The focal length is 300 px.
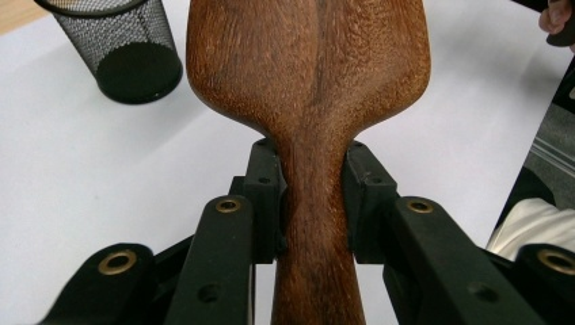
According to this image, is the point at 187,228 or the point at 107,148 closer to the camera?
the point at 187,228

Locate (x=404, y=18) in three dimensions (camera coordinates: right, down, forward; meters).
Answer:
(0.039, -0.049, 0.098)

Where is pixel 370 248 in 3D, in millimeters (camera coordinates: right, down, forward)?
(24, 25, 86)

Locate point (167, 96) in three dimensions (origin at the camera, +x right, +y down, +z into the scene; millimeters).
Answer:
(-119, -65, 291)

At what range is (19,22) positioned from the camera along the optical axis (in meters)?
0.35

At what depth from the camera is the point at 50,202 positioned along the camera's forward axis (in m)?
0.23

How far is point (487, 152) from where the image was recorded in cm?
29.3

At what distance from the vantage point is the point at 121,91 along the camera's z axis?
0.27 meters

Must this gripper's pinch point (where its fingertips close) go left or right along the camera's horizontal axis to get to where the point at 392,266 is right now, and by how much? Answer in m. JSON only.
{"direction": "right", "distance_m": 0.017}

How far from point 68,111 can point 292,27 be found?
0.887ft

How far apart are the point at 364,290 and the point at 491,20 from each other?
0.40 metres

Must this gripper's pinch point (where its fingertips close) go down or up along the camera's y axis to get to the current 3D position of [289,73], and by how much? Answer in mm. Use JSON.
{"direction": "up", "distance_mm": 31}

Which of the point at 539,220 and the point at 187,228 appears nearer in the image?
the point at 187,228

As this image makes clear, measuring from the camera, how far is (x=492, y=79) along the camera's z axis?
343 mm

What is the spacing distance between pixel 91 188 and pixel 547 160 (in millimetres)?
1337

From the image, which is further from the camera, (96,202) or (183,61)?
(183,61)

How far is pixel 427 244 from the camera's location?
6.1 centimetres

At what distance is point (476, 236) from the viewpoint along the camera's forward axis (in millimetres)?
250

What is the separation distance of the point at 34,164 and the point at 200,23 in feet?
0.78

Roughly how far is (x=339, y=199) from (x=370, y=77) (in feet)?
0.14

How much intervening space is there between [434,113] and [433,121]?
12mm

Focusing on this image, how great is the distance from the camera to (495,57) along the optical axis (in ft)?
1.19

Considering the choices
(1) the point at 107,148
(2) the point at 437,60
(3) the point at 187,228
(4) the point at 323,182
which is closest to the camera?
(4) the point at 323,182

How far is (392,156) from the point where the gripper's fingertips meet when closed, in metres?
0.19

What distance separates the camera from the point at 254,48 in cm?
9.7

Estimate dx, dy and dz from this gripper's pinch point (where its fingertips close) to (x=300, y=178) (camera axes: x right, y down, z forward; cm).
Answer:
(-0.6, 0.3, -1.9)

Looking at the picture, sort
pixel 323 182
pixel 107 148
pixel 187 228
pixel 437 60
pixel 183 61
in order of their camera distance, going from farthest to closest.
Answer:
pixel 437 60, pixel 183 61, pixel 107 148, pixel 187 228, pixel 323 182
